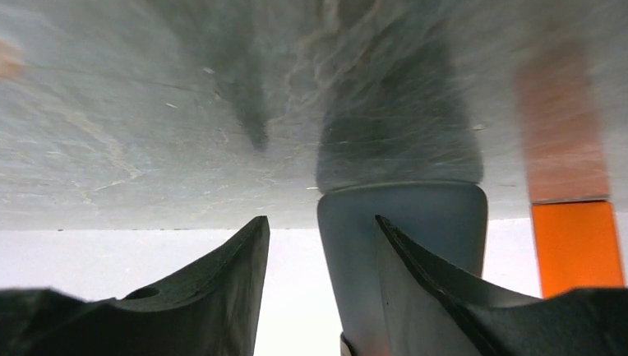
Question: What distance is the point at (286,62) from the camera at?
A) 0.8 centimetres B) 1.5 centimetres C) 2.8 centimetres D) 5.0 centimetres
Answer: D

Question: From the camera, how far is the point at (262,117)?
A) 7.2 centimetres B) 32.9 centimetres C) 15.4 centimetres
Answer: A

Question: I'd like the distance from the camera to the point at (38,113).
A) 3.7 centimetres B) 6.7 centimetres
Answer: B

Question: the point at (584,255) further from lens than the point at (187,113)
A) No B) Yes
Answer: B

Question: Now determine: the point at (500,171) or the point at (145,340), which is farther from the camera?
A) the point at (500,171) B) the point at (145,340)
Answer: A

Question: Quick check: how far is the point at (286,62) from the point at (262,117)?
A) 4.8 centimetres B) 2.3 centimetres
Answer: B

